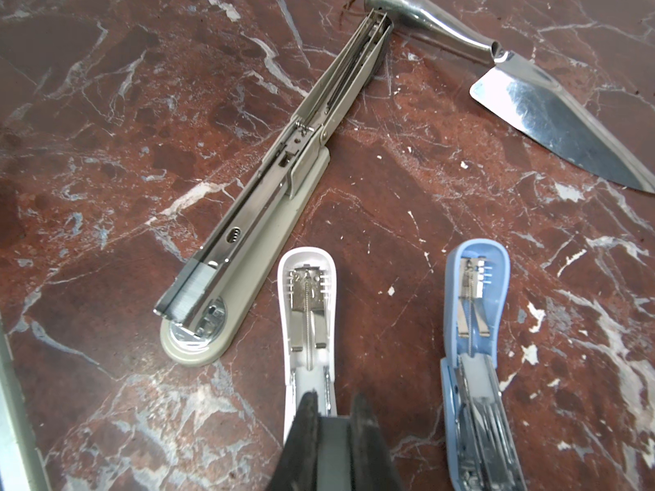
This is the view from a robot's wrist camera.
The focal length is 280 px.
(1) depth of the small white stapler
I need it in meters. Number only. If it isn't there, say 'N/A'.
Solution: 0.138
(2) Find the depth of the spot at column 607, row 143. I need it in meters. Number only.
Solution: 0.212
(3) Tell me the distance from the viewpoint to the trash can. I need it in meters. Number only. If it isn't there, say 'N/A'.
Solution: N/A
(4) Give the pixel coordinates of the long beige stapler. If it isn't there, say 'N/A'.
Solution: column 271, row 203
